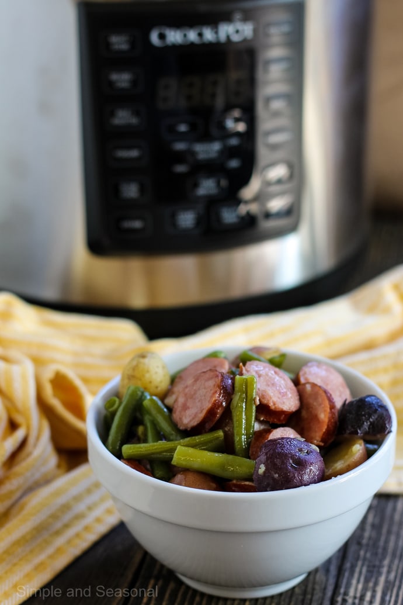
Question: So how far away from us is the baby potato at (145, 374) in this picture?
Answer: 54.7 cm

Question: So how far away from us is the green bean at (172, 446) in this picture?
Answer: 50.9 cm

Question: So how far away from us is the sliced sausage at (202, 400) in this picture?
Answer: 51.3 cm

